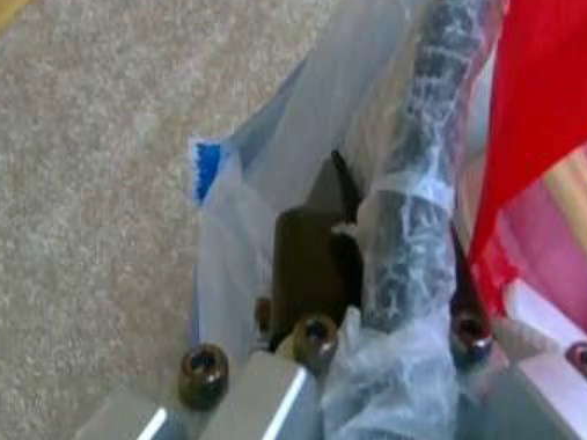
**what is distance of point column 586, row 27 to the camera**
8.4 cm

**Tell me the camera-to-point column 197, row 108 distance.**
43.0 cm

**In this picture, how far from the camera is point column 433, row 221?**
10.3 cm

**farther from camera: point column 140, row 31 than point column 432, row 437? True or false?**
True

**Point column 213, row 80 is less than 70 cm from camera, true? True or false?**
True

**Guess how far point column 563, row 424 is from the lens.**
7.7 cm

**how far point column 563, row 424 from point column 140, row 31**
41.7 cm

